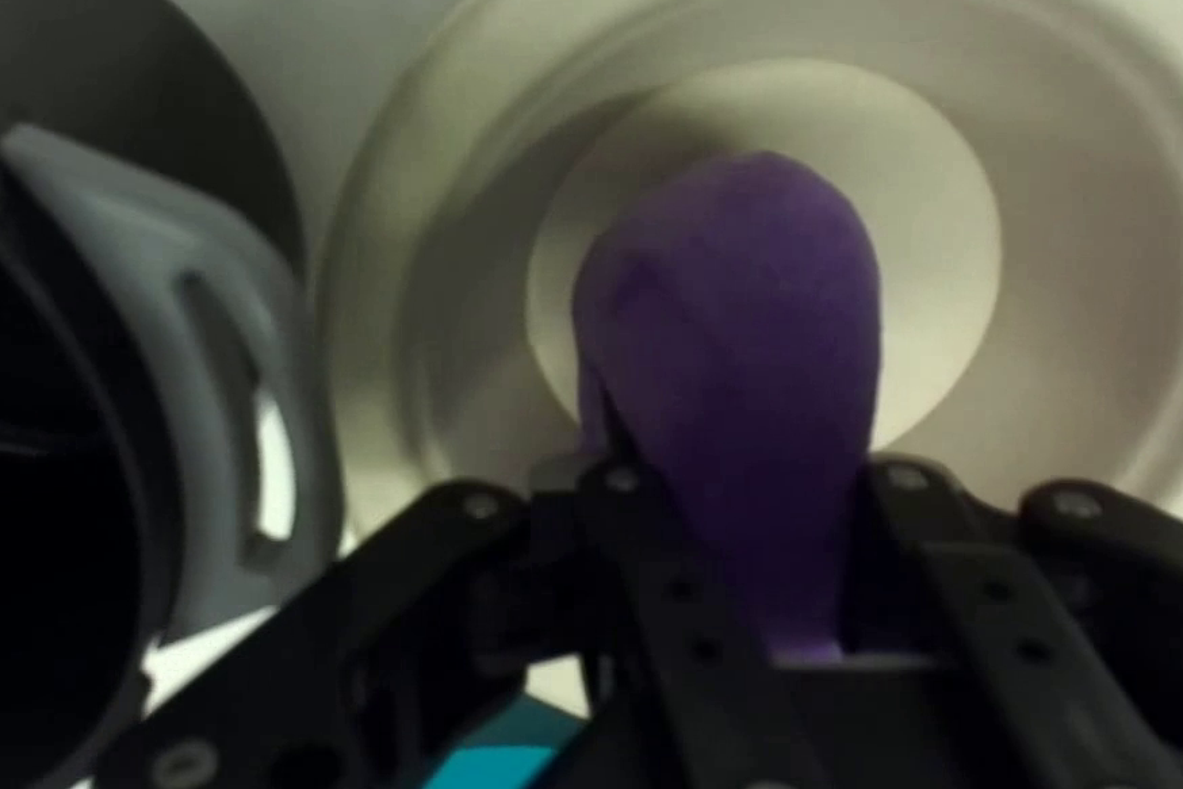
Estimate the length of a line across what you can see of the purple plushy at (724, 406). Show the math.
Actual size ≈ 4.4 cm
Edges: (578, 406), (876, 406)
Size in the image = 876 - 578 = 298 px
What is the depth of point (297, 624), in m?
0.100
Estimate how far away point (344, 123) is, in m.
0.174
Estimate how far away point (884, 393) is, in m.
0.196
